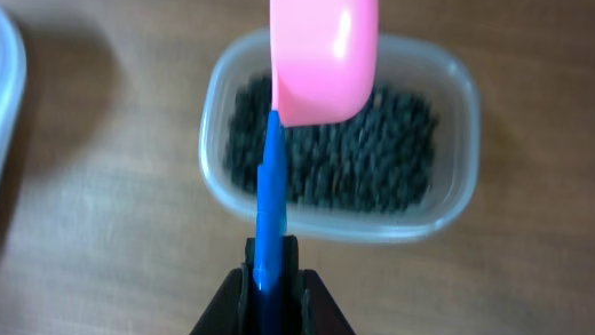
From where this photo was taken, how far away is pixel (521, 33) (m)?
0.304 metres
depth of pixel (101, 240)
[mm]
278 millimetres
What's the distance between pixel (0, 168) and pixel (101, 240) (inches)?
3.9 inches
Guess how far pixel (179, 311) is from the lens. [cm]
27.0 centimetres
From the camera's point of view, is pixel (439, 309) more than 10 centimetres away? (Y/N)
Y
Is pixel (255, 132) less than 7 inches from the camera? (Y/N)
N
